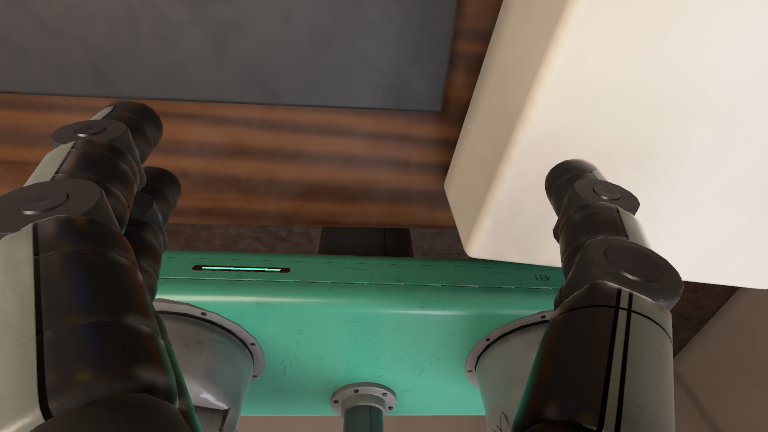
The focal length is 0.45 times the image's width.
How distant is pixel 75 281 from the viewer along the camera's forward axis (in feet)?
0.167

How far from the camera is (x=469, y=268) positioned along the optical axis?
1.388 feet

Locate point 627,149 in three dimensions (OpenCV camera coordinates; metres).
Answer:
(0.183, -0.050, 0.272)

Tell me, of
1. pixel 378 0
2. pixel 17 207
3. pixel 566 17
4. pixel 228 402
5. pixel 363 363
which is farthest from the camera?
pixel 363 363

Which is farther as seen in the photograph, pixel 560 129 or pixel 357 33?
pixel 357 33

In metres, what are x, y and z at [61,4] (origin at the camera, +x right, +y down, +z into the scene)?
(-0.270, -0.177, 0.303)

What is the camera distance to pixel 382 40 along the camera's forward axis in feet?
1.079

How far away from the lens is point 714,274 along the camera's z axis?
36.0 centimetres

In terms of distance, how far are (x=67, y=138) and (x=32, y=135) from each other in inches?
16.61

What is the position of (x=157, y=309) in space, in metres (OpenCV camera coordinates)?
(-0.228, 0.094, 0.365)

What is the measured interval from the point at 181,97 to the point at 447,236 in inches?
47.69

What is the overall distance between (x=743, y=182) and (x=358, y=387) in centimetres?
44.0

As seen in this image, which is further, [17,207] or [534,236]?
[534,236]

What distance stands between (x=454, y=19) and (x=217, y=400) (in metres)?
0.415

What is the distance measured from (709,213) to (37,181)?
0.425m

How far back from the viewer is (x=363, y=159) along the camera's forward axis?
413 mm

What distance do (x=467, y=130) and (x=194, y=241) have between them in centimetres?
135.4

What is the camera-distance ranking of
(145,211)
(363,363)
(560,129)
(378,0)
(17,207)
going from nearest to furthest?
(17,207), (145,211), (560,129), (378,0), (363,363)

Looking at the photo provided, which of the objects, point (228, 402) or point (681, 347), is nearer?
point (228, 402)

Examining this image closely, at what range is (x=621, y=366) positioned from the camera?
58mm

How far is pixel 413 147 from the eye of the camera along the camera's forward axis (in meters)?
0.407

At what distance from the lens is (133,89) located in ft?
1.135

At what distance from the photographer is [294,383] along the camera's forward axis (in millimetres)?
460
